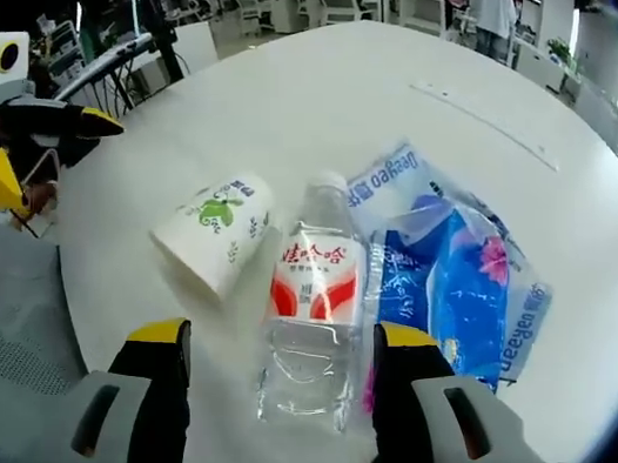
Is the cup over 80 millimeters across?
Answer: No
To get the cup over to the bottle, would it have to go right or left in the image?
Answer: Right
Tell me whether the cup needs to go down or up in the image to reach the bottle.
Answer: Down
